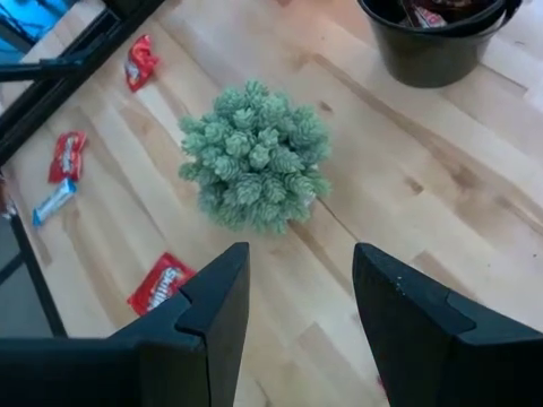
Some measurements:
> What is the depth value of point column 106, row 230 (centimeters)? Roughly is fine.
Close to 52 centimeters.
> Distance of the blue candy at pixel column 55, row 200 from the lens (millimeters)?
I'd estimate 549 millimeters.
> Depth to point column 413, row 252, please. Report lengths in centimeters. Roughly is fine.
Somewhere near 36 centimeters.
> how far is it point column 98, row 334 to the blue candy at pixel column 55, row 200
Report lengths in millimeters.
Straight line: 213 millimeters.
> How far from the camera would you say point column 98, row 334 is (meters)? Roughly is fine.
I'd say 0.47 meters.
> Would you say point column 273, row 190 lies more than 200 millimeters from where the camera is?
yes
